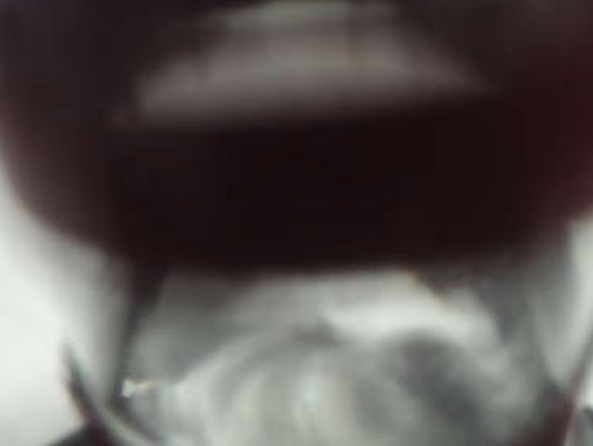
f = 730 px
Input: Please tell me the depth of point column 341, row 276 as seen from the camera. Report lengths in centimeters. Just the number.
Output: 17.5
Input: What's the distance to point column 164, row 260 from the camera position (centimeters)? Just the number.
Output: 18.5
Input: At what distance from the camera does point column 504, row 263 appear (centimeters)? Just the number.
Output: 17.8
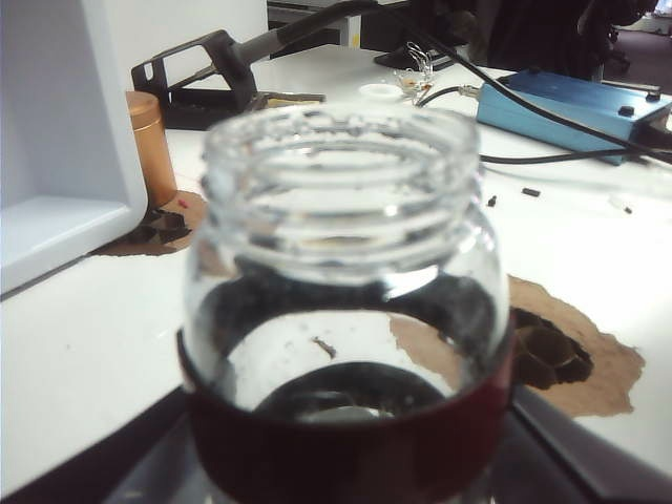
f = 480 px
Input: Please tell me the depth of point column 32, row 317 as seen from the camera. Report lengths in centimeters. Just the number.
Output: 25.2
Input: What's the distance to point column 209, row 459 from the camera position (centimeters)? Just the number.
Output: 8.5
Input: At what distance from the camera does point column 265, row 105 appear (centimeters)? Just the number.
Output: 47.4
